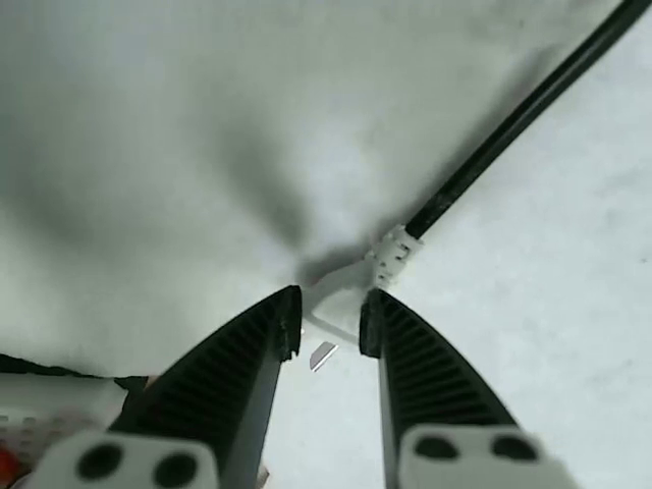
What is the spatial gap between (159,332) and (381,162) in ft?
0.303

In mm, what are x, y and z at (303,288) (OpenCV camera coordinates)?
(-9, 13, 131)

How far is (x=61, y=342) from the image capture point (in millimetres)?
157

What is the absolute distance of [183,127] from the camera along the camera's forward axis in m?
0.108

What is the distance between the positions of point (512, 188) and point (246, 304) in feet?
0.263

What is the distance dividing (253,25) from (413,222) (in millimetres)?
56

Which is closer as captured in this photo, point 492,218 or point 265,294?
point 492,218

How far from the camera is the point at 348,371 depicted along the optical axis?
147 mm

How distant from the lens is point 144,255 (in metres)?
0.131

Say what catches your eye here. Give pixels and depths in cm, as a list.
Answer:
- white two-prong plug (351, 289): 11.8 cm

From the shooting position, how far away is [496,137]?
0.098 m

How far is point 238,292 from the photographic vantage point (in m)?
0.135

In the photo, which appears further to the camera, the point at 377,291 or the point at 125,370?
the point at 125,370

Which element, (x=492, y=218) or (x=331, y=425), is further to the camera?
(x=331, y=425)

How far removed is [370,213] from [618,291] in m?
0.067

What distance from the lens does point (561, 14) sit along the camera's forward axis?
8.6 centimetres

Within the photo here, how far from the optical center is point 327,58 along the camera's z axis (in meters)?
0.095

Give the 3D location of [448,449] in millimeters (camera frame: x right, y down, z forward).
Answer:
(18, 33, 75)
